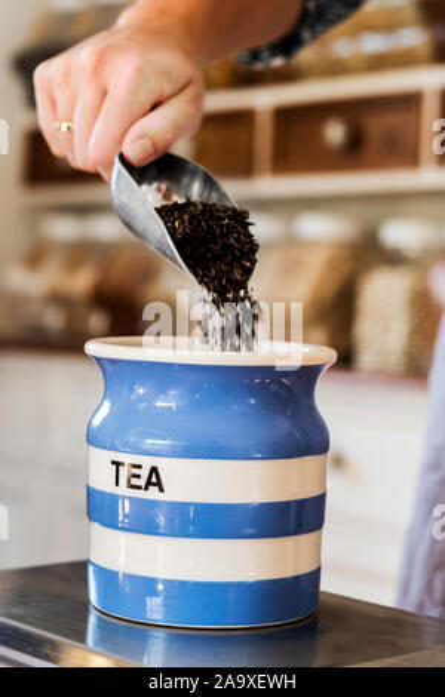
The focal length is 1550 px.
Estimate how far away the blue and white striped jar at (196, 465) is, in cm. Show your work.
Opposite edges: (207, 349), (207, 628)
Real size ≈ 13.1 cm
Apparent size = 628 − 349 = 279 px
Depth = focal length × real size / apparent size = 1550 × 13.1 / 279 = 72.8 cm
